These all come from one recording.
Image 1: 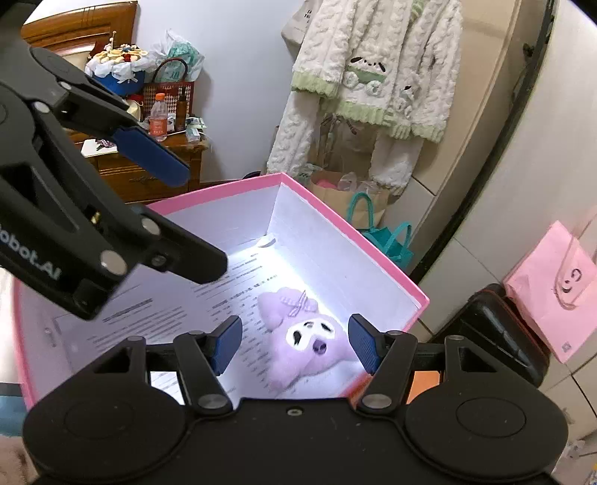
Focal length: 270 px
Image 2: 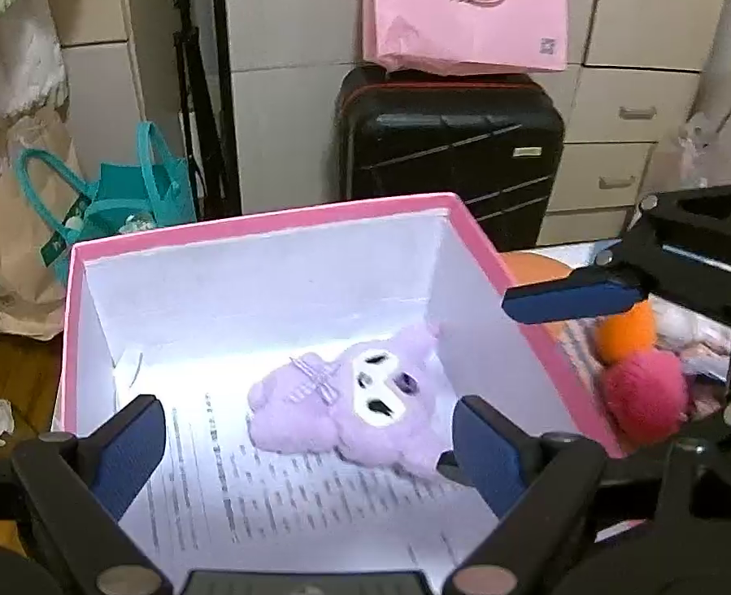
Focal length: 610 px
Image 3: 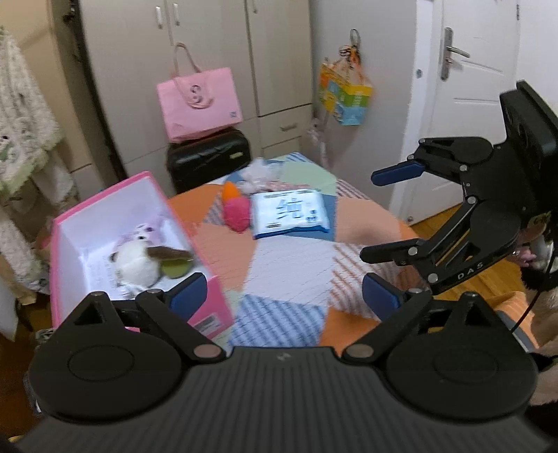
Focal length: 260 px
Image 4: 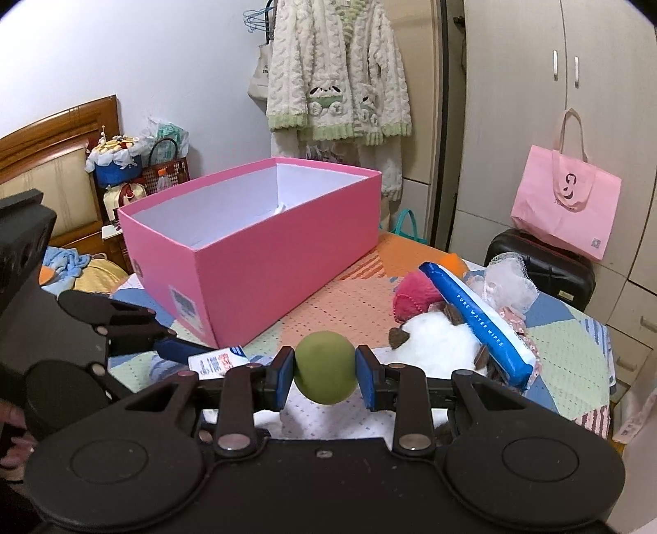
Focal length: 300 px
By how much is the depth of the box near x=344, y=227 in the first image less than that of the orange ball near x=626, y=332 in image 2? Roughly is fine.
10 centimetres.
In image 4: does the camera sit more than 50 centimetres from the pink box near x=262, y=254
No.
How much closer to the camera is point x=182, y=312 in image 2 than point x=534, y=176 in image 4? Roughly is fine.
37 centimetres.
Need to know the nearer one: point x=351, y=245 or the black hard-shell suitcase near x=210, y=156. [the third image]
Point x=351, y=245.
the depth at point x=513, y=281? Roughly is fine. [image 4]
25 centimetres.
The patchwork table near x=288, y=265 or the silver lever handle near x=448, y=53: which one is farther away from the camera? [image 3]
The silver lever handle.
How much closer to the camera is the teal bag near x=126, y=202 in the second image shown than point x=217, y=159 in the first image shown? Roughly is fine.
42 centimetres.
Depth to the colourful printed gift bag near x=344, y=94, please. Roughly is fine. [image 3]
96 centimetres.
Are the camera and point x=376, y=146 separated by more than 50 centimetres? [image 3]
Yes.
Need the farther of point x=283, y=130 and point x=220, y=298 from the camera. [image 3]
Point x=283, y=130.
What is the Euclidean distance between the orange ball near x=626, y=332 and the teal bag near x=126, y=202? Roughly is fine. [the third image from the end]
80 centimetres.
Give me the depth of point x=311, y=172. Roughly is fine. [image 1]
117 centimetres.
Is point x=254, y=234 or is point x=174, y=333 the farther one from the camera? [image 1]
Point x=254, y=234.
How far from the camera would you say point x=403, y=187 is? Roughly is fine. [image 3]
108 centimetres.
